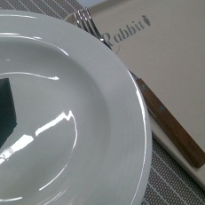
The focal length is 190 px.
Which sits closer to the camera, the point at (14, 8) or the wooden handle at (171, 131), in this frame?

the wooden handle at (171, 131)

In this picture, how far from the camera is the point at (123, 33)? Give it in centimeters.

24cm

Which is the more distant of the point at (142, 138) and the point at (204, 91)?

the point at (204, 91)

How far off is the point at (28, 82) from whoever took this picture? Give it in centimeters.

17cm

